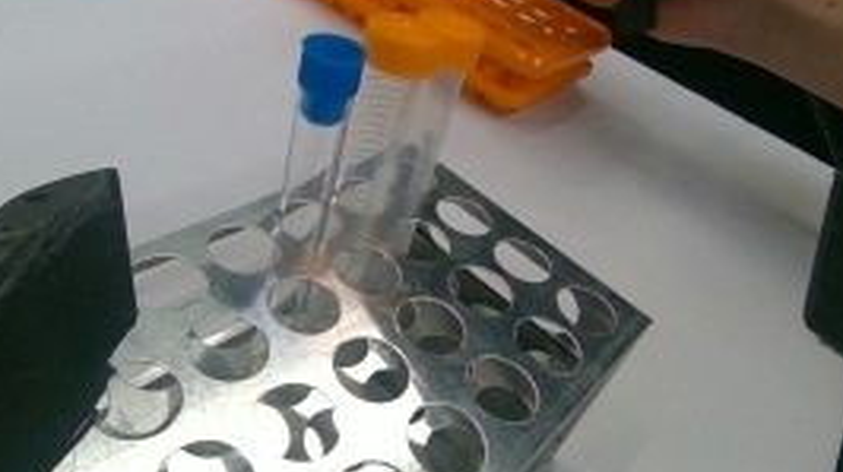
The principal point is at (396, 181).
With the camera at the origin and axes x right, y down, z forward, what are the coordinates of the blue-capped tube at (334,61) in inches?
(-0.6, -1.1, 6.5)

